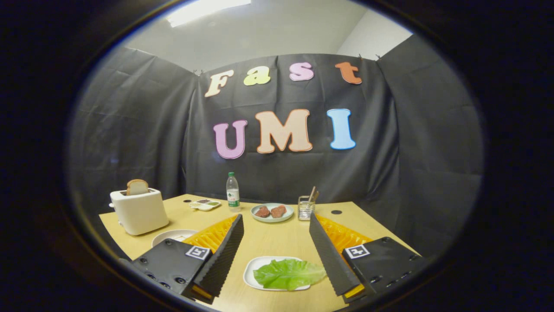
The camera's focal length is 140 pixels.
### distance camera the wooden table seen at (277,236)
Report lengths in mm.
465 mm.

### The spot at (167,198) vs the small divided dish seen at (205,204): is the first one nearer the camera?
No.

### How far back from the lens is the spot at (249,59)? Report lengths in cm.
106.7 cm.

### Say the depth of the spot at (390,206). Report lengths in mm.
767 mm.

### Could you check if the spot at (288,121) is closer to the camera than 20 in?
No.

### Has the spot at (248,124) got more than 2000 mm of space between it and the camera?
No.

